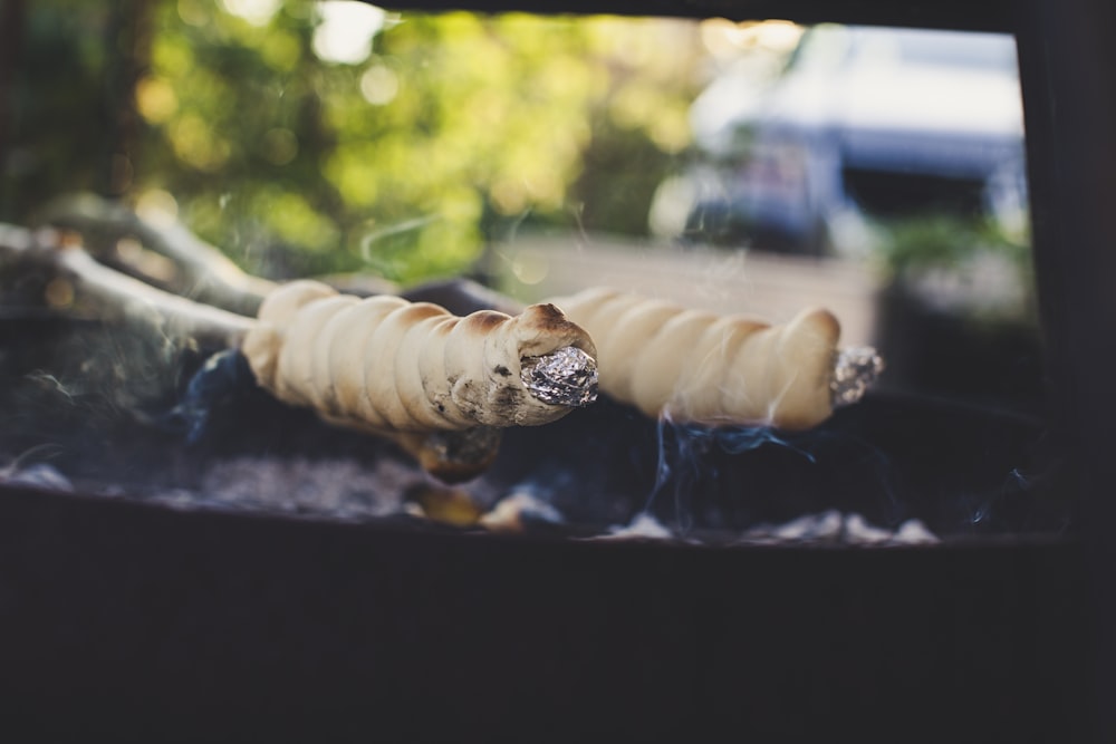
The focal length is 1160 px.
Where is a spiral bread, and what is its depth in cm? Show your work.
Position in the image: (405, 361)
Opposite edges: (241, 348), (593, 375)
Size in pixels = √((593 - 241)² + (375 - 348)²) = 353 px
Physical size ≈ 14.8 cm
Distance = focal length × physical size / size in pixels = 1160 × 14.8 / 353 = 48.6 cm
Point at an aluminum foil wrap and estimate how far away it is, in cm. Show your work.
Position in the image: (561, 377)
Opposite edges: (520, 373), (596, 380)
Size in pixels = √((596 - 520)² + (380 - 373)²) = 76 px
Physical size ≈ 2.8 cm
Distance = focal length × physical size / size in pixels = 1160 × 2.8 / 76 = 42.7 cm
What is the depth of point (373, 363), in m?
0.49
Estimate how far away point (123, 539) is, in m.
0.51
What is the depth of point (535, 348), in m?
0.43
